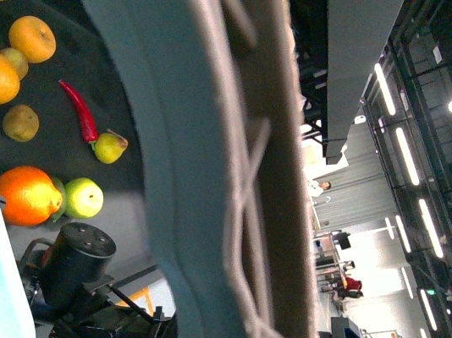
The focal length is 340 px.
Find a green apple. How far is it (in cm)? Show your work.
Position in the image: (84, 196)
Edges: (84, 177), (84, 218)
Size in the image = 218 − 177 = 41 px
Physical size ≈ 7.5 cm
Distance = focal length × physical size / size in the image = 340 × 7.5 / 41 = 62.2 cm
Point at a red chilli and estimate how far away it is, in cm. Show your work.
Position in the image: (79, 110)
Edges: (69, 84), (93, 141)
Size in the image = √((93 − 69)² + (141 − 84)²) = 62 px
Physical size ≈ 13.4 cm
Distance = focal length × physical size / size in the image = 340 × 13.4 / 62 = 73.5 cm
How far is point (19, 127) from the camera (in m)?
0.55
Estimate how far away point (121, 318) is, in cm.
33.0
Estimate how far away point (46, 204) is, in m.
0.50
